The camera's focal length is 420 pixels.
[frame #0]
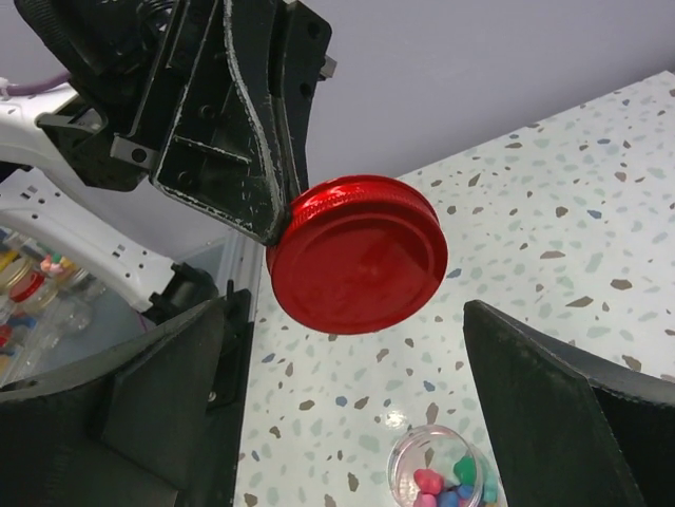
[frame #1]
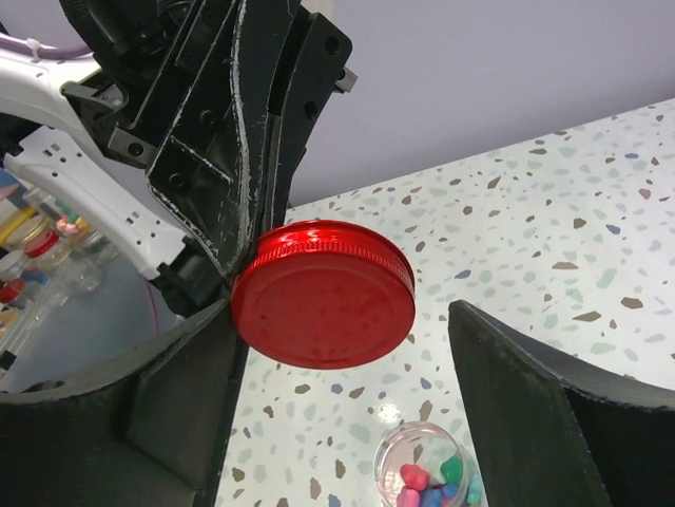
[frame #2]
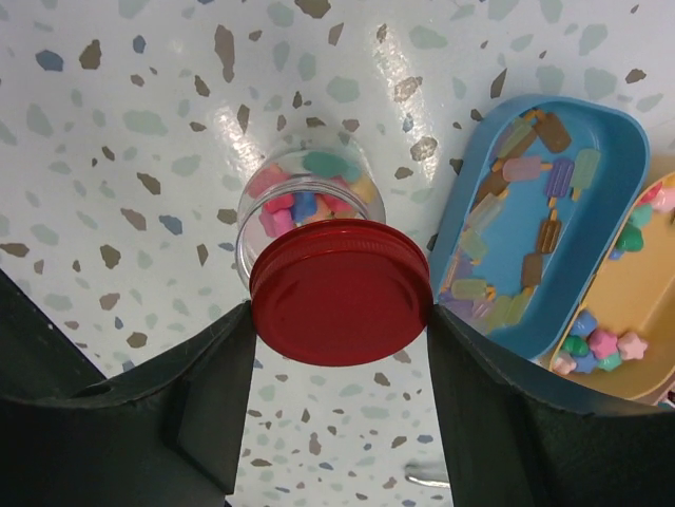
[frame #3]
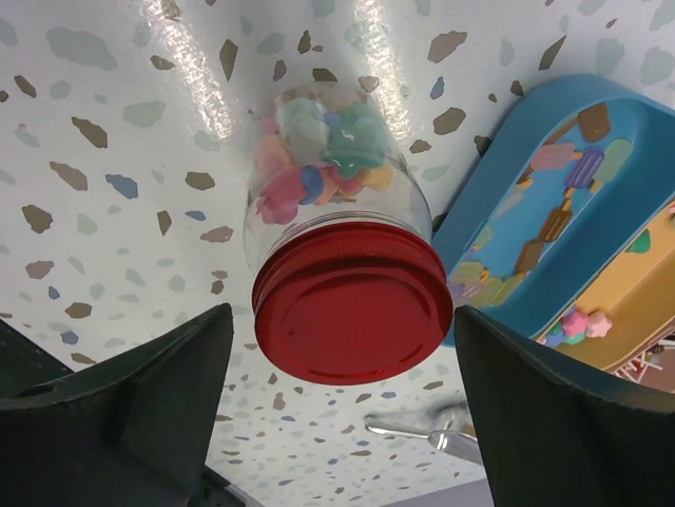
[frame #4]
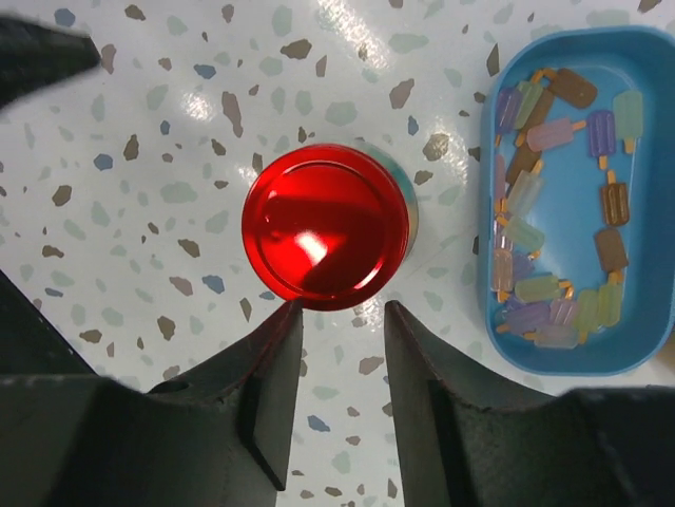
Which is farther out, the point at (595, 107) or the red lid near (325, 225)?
point at (595, 107)
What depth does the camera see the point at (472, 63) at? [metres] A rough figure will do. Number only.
0.26
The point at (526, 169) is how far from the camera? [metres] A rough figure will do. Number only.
0.25
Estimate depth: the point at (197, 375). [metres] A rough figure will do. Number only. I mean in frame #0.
0.12
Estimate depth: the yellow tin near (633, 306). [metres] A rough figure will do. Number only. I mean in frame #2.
0.34
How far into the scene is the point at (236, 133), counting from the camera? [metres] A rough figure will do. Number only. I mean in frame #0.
0.17
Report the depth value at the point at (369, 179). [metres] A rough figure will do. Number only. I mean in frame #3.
0.14
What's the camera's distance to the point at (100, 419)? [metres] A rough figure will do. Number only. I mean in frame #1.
0.06
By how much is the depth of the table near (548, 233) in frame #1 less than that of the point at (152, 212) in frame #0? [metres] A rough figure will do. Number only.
0.27
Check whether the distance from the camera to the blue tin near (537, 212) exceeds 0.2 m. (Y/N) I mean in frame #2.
Y
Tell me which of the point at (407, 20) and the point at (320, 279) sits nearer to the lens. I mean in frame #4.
point at (320, 279)
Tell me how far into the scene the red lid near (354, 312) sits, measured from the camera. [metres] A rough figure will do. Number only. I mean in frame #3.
0.13
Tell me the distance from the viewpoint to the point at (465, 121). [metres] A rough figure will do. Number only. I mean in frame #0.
0.70
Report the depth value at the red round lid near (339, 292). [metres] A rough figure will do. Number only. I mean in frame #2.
0.14
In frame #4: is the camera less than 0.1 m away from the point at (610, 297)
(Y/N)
N
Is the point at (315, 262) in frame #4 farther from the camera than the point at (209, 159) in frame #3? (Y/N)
N
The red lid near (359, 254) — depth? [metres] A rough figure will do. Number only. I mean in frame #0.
0.14
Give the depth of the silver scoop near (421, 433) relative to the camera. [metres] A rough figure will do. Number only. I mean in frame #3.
0.46
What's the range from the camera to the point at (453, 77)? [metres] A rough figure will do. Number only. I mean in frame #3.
0.22
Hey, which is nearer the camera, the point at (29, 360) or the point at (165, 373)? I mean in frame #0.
point at (165, 373)
